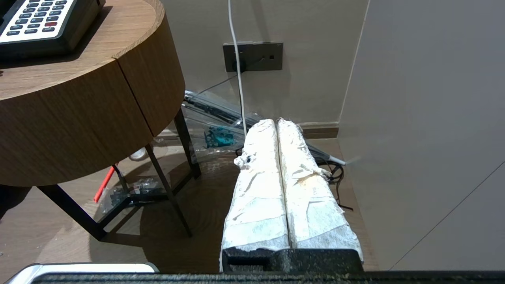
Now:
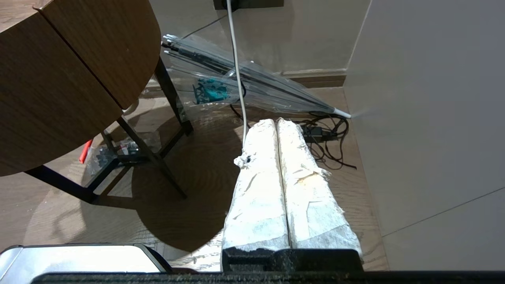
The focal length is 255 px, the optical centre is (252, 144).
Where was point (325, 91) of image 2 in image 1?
[321, 142]
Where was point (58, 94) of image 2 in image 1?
[112, 117]
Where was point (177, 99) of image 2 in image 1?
[190, 143]
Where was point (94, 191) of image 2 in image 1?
[104, 229]
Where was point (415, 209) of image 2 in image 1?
[406, 237]
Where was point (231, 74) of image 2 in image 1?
[238, 123]
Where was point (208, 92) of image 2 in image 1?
[217, 138]
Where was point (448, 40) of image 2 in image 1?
[409, 89]
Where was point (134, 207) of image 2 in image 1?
[141, 244]
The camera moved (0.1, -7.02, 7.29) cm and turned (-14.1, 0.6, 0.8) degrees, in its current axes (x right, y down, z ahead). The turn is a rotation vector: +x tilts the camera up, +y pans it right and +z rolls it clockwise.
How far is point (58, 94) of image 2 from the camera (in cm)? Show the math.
In image 1: (112, 117)
Lens distortion: small
Corrected for the turn = (112, 117) rotated by (14.1, -0.6, -0.8) degrees = (99, 52)
Disparity in y = 52 - 94 = -42 px
Pixels from centre = 52 - 144 = -92 px
Depth = (focal length * move down - pixels from centre * move ahead) / disparity = (255 * (-7.02) - (-92) * 7.29) / (-42) = (-1790.1 - (-670.68)) / (-42) = -1119.42 / (-42) = 26.7 cm
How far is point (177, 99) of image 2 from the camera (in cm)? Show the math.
In image 1: (190, 143)
Lens distortion: small
Corrected for the turn = (190, 143) rotated by (14.1, -0.6, -0.8) degrees = (185, 80)
Disparity in y = 80 - 99 = -19 px
Pixels from centre = 80 - 144 = -64 px
Depth = (focal length * move down - pixels from centre * move ahead) / disparity = (255 * (-7.02) - (-64) * 7.29) / (-19) = (-1790.1 - (-466.56)) / (-19) = -1323.54 / (-19) = 69.7 cm
